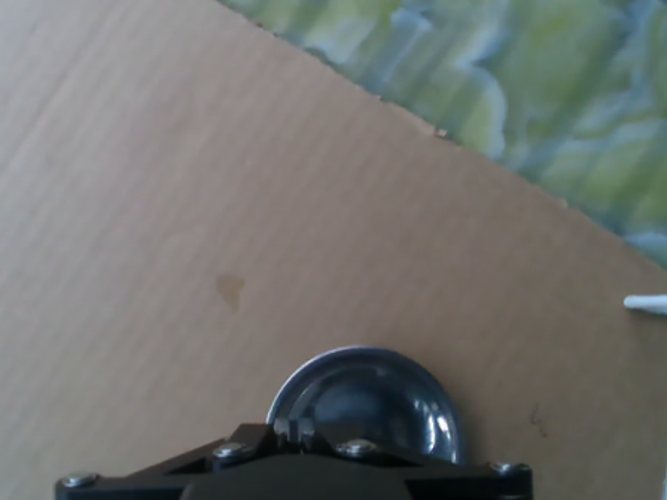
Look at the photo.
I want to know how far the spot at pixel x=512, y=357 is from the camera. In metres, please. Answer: Roughly 0.276 metres from the viewpoint.
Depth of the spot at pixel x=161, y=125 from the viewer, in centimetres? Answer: It's roughly 28.3 centimetres from the lens.
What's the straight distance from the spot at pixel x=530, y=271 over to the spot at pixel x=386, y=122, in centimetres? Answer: Looks like 8.5 centimetres.
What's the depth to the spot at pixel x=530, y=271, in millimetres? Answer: The spot at pixel x=530, y=271 sits about 278 millimetres away.
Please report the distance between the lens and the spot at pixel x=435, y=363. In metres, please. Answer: Roughly 0.276 metres.
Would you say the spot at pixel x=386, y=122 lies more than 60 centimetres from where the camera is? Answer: No
